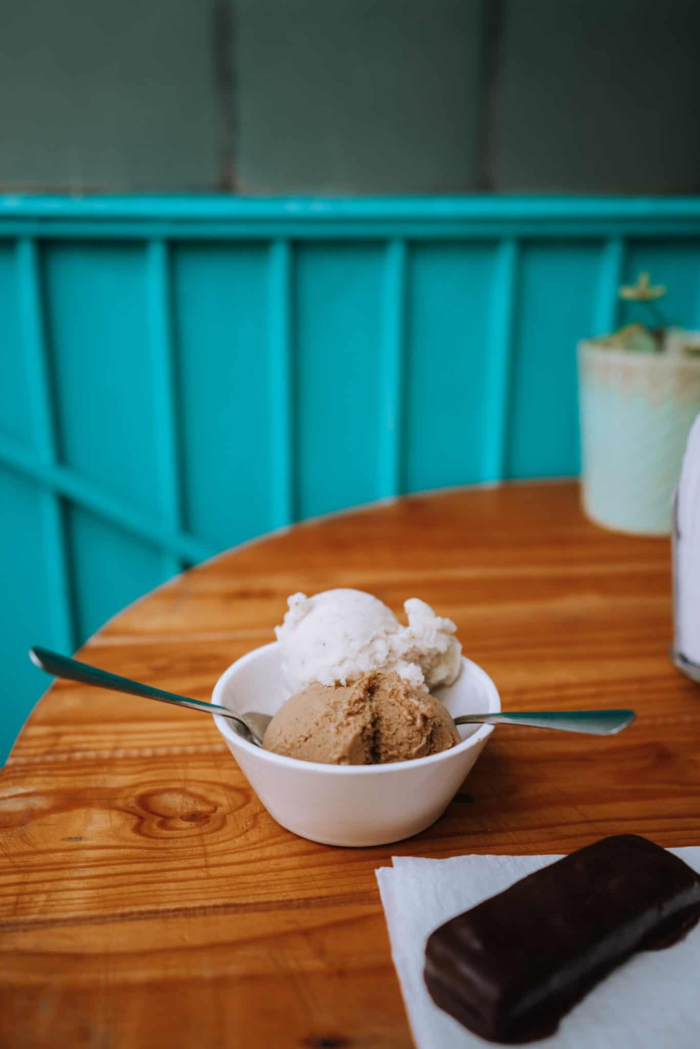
Prompt: Guess how far the spot at <516, 763> is from the lens. Answer in a sentence.
Response: Along the camera's viewing axis, the spot at <516, 763> is 53.1 cm out.

Prompt: The spot at <190, 768> — depth? Answer in a sentence.
Response: Seen from the camera, the spot at <190, 768> lies at a depth of 52.6 cm.

Prompt: As seen in the photo, which lies farther from the camera: the white ceramic bowl or the white ice cream scoop seen at <363, 641>? Answer in a sentence.
Response: Between the white ceramic bowl and the white ice cream scoop seen at <363, 641>, the one lying at greater depth is the white ice cream scoop.

Prompt: Tell me if the spot at <224, 814> is nearer to the camera than 30 cm. Reply YES or NO.
Response: NO

